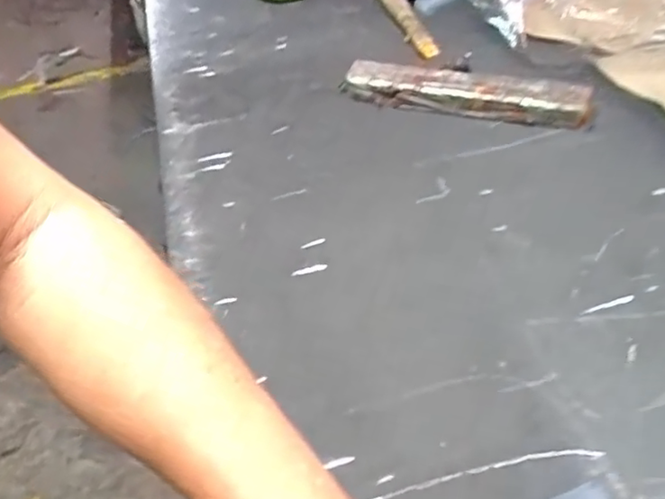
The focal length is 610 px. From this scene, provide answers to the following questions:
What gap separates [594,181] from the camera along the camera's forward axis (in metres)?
0.57

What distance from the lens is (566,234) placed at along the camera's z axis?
1.723ft

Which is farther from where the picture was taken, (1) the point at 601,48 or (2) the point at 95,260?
(1) the point at 601,48

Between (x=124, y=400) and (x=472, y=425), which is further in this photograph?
(x=472, y=425)

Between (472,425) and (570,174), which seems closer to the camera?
(472,425)

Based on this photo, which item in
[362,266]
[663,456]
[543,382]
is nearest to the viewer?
[663,456]

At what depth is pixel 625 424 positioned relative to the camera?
414mm

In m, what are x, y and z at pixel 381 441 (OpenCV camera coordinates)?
(0.033, 0.131, 0.414)

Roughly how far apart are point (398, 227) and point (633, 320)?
20.4 cm

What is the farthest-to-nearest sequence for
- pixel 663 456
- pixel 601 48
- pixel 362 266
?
pixel 601 48
pixel 362 266
pixel 663 456

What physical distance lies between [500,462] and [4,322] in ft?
1.01

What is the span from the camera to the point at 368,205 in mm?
569

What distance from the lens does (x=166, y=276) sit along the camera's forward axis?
11.91 inches

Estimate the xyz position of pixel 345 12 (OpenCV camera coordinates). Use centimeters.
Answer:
(1.8, -32.0, 82.1)

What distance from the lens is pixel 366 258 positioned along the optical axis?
52.8 cm

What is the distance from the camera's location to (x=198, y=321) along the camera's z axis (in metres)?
0.29

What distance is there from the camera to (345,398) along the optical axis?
0.44 metres

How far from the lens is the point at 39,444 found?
1396 millimetres

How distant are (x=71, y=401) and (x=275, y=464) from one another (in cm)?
9.8

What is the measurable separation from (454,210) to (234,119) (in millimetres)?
278

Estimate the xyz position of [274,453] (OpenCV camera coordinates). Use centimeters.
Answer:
(-2.6, 9.1, 27.0)

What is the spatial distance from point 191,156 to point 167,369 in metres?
0.41

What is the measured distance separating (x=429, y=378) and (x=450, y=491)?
0.276 feet
